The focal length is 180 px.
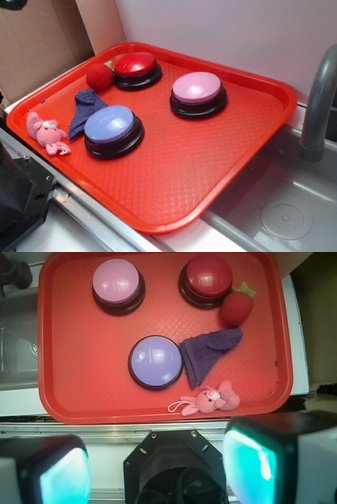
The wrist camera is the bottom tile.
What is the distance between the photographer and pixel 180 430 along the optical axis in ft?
0.896

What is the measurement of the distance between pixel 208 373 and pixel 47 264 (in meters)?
0.336

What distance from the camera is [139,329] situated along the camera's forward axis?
0.975ft

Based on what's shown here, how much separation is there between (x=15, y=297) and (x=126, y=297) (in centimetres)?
21.6

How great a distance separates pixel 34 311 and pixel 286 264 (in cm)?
43.9

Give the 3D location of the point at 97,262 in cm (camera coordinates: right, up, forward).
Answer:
(-12.3, 20.5, 30.2)

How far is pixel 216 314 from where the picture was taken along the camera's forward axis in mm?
306

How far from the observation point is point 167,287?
0.305 m

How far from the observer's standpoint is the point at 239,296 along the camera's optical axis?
0.271 meters

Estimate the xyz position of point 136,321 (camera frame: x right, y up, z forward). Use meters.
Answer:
(-0.053, 0.095, 0.298)

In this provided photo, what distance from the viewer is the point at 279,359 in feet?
1.004

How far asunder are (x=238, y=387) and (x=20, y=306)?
405mm

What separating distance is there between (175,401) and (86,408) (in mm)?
145

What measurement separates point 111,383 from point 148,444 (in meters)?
0.113

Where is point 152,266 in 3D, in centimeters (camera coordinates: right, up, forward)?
(-2.7, 19.3, 30.6)

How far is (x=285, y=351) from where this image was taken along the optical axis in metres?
0.298

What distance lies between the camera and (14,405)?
278 millimetres

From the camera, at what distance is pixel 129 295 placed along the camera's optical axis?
269 mm
